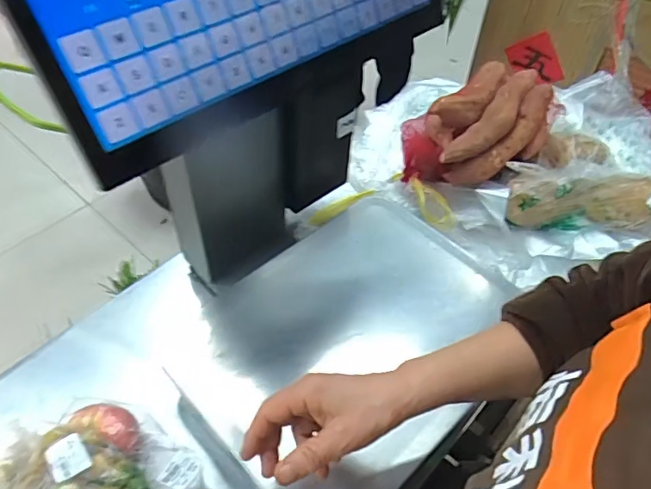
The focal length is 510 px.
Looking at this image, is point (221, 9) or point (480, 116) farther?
point (480, 116)

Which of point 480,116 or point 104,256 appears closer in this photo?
point 480,116

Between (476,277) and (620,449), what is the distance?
1.382 feet

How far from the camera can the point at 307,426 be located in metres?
0.45

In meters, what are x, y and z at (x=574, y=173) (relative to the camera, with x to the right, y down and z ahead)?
(0.369, -0.105, 0.760)

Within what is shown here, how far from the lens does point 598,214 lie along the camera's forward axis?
0.79 meters

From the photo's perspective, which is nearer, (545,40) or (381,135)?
(381,135)

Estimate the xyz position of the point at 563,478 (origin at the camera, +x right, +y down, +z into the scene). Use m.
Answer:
(0.122, 0.119, 0.262)

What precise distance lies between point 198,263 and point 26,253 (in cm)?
121.9

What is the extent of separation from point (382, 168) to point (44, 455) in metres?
0.65

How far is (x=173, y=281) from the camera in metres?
0.75

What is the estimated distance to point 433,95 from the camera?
3.485 ft

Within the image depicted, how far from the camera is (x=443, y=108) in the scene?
2.582ft

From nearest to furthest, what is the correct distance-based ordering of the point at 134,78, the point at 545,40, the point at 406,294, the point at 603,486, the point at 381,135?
the point at 603,486 < the point at 134,78 < the point at 406,294 < the point at 381,135 < the point at 545,40

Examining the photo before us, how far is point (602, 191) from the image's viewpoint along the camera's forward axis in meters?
0.79

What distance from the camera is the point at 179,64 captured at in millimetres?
356

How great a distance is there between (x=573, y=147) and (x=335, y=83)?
46.0 cm

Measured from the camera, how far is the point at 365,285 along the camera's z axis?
0.65 m

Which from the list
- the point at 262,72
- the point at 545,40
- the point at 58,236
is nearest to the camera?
the point at 262,72

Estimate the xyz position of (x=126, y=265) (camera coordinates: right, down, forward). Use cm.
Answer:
(-56.8, 6.0, 146.4)

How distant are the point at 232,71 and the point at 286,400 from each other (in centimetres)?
25.8

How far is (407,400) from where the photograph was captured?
0.40m

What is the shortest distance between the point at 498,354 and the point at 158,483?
13.61 inches
